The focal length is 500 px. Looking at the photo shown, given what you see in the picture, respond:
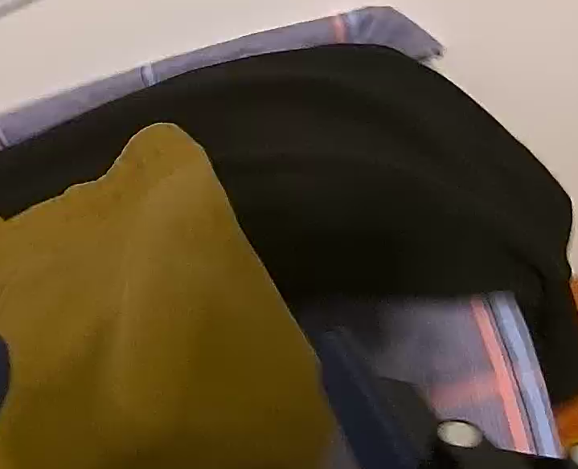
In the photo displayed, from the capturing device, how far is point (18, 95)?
0.402m

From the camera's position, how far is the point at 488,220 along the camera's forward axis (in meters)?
0.218

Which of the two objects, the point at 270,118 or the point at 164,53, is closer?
the point at 270,118

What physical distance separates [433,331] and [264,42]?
0.259 metres

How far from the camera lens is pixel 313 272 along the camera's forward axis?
0.752 feet

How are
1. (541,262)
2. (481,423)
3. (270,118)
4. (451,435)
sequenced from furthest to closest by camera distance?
(270,118) → (541,262) → (481,423) → (451,435)

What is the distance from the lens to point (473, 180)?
0.234 meters

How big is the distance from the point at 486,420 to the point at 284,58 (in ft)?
0.826

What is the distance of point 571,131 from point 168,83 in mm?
373

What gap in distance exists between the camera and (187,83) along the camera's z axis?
31.7 centimetres

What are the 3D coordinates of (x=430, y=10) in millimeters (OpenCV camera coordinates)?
(119, -169, 351)

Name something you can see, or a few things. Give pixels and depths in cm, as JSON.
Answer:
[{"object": "black garment", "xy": [362, 169], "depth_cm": 23.2}]

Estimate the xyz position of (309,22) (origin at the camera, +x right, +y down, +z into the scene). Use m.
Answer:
(0.022, -0.162, 0.361)

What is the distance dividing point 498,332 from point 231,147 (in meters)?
0.168

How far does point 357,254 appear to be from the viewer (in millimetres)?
224

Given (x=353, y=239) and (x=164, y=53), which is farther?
(x=164, y=53)

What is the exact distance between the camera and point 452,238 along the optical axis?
21.7 centimetres

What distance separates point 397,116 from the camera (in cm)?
26.3
